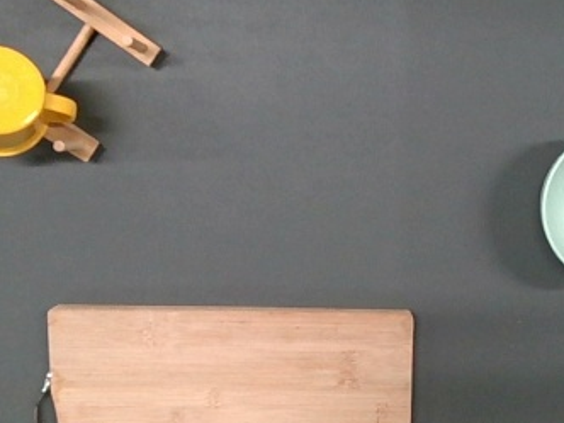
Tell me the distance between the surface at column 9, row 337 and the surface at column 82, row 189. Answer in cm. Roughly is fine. Approx. 16 cm.
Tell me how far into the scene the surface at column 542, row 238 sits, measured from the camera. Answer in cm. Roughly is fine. Approx. 58 cm.
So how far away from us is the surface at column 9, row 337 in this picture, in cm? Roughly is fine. Approx. 63 cm.
